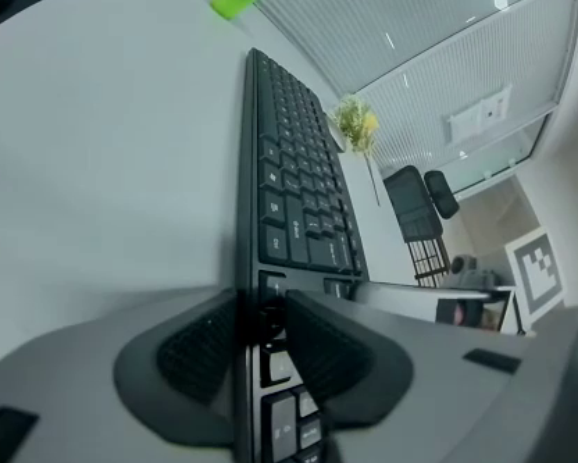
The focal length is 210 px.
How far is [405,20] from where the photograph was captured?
0.47 metres

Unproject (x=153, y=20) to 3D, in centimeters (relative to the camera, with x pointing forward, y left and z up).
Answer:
(10.0, 11.4, 18.0)

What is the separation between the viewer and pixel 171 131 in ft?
0.34

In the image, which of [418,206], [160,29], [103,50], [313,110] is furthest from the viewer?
[418,206]

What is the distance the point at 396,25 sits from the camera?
1.606 ft

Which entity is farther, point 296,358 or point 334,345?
point 296,358

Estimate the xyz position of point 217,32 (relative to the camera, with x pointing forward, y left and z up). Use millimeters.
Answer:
(179, 83, 246)

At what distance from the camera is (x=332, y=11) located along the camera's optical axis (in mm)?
446

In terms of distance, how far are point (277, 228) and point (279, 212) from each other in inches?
0.47

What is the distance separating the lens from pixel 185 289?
92mm

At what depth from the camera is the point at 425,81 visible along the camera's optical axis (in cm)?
71.7

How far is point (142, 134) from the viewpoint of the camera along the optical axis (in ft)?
0.29

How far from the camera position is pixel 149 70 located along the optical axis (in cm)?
9.5

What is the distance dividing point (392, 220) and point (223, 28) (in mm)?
677

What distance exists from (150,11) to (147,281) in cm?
22.6

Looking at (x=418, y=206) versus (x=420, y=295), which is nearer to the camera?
(x=420, y=295)

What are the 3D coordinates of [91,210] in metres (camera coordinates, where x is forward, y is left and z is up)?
(0.063, 0.079, 0.005)

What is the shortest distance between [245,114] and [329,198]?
0.11 meters

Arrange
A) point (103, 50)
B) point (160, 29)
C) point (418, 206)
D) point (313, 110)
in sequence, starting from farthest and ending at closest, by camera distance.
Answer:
1. point (418, 206)
2. point (313, 110)
3. point (160, 29)
4. point (103, 50)

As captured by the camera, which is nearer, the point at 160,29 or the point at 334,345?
the point at 334,345

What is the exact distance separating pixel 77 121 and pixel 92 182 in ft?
0.11

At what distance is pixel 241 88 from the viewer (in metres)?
0.18
